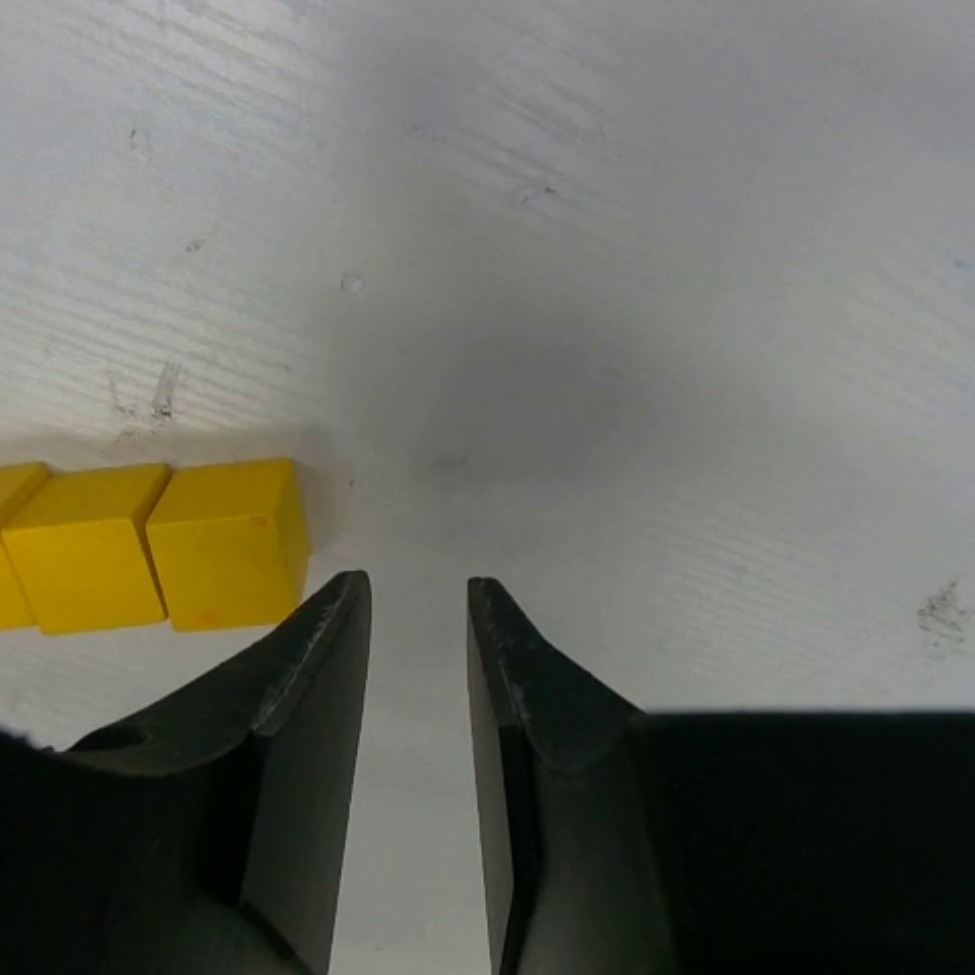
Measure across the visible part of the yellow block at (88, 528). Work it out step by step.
Physical span ≈ 3.2 cm
Edge pixels: (83, 471), (98, 629)
Span in pixels = √((98 − 83)² + (629 − 471)²) = 159 px
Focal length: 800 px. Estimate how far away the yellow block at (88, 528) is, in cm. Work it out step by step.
Distance = focal length × physical span ÷ span in pixels = 800 × 3.2 ÷ 159 = 16.1 cm
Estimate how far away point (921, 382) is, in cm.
16.9
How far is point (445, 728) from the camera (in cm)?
20.5
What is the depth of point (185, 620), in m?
0.155
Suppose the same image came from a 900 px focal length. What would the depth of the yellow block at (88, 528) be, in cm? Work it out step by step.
Distance = focal length × physical span ÷ span in pixels = 900 × 3.2 ÷ 159 = 18.1 cm
